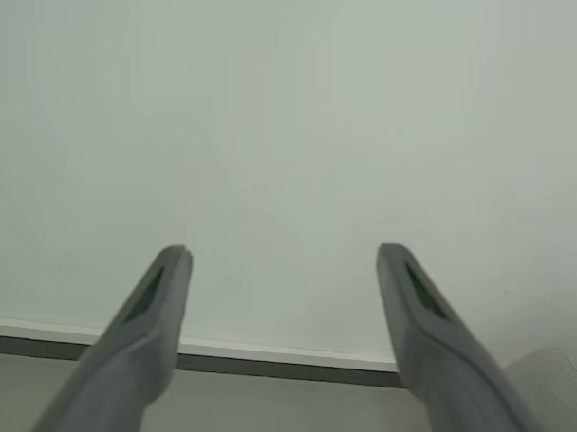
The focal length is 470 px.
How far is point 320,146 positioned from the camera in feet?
2.038

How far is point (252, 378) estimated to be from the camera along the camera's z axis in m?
0.798

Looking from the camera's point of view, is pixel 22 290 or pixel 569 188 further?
pixel 569 188

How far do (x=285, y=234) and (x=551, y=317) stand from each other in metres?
0.567

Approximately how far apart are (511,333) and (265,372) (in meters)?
0.470

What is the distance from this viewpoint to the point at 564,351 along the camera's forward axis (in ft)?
1.952

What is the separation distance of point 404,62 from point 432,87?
55 millimetres

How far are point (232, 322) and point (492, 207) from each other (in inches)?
17.47

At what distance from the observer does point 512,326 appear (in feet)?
2.908

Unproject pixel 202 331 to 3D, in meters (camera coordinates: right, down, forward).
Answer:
(-0.137, 0.182, 0.742)

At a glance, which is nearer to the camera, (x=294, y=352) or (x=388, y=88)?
(x=388, y=88)

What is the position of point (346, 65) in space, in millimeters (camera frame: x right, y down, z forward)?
(72, -188, 575)

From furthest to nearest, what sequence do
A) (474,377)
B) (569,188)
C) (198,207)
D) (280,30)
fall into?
(569,188) → (198,207) → (280,30) → (474,377)

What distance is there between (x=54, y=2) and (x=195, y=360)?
0.553 meters

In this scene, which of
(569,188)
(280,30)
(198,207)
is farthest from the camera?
(569,188)

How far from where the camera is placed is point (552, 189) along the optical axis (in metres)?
0.739

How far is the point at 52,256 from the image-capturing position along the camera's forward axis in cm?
62.2

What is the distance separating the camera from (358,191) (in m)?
0.669

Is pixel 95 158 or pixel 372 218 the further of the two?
pixel 372 218

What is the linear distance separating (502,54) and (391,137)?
179 mm

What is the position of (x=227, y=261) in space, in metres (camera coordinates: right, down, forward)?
(-0.091, 0.066, 0.683)

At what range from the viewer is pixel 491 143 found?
0.674m

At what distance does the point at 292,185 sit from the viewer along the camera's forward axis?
2.110ft
